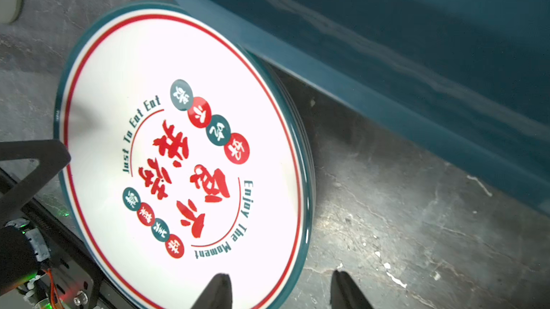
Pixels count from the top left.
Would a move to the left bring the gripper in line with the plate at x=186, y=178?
Yes
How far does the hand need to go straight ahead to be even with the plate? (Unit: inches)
3.1
